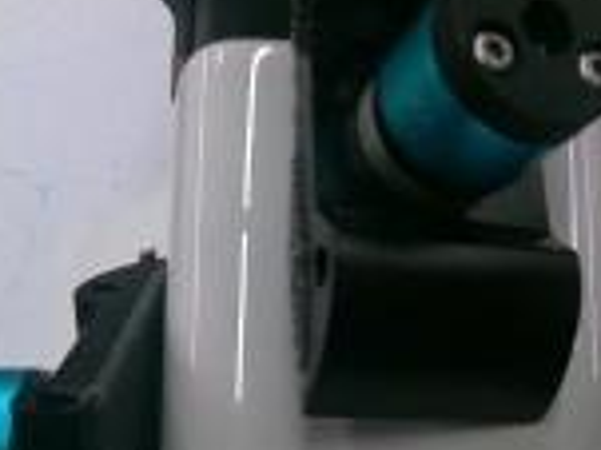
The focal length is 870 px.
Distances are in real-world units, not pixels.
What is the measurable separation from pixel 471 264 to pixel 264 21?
5.9cm

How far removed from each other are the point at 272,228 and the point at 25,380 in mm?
29

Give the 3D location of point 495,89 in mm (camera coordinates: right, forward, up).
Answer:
(15, 70, 11)

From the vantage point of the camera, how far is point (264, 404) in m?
0.086

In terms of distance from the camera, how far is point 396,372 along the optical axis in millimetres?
80

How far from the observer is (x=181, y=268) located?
0.092m

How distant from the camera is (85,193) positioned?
0.316m

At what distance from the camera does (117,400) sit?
7.6 centimetres

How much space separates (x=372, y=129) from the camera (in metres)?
0.081

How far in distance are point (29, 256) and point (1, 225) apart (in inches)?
1.07

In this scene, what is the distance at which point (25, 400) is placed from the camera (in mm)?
74

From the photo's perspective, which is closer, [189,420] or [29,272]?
[189,420]

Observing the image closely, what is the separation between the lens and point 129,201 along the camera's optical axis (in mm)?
303

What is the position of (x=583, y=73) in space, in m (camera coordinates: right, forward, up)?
(0.024, 0.073, 0.012)

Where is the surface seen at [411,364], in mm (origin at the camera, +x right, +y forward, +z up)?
(10, 80, -13)

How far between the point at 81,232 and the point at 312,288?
0.758 ft

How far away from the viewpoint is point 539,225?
0.085 metres

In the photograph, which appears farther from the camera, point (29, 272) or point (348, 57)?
point (29, 272)

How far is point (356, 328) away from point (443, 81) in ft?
0.075
